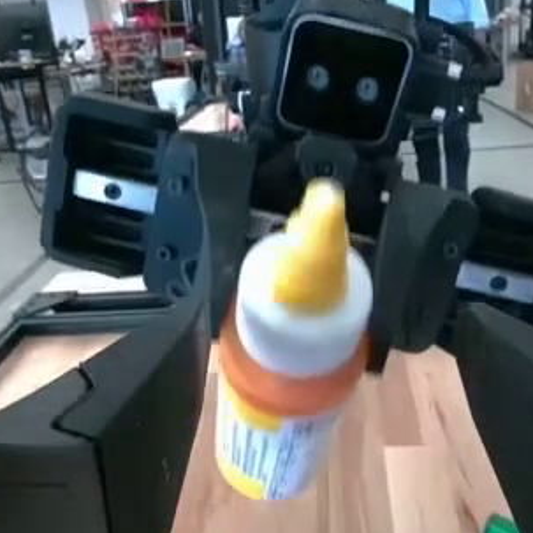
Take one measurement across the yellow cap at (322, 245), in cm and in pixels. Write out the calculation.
True size: about 1.2 cm
Opposite edges: (285, 244), (346, 247)
Size in pixels = sqrt((346 - 285)^2 + (247 - 244)^2) = 61 px
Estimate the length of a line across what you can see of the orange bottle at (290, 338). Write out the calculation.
True size: about 3.3 cm
Opposite edges: (220, 332), (366, 346)
Size in pixels = sqrt((366 - 220)^2 + (346 - 332)^2) = 147 px
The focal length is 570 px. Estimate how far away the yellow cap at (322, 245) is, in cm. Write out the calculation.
Depth = focal length * true size / size in pixels = 570 * 1.2 / 61 = 11.2 cm
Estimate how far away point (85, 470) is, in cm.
5.6
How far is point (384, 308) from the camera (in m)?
0.145
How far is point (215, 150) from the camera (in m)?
0.184
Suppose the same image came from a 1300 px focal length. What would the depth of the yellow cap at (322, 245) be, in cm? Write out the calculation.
Depth = focal length * true size / size in pixels = 1300 * 1.2 / 61 = 25.6 cm
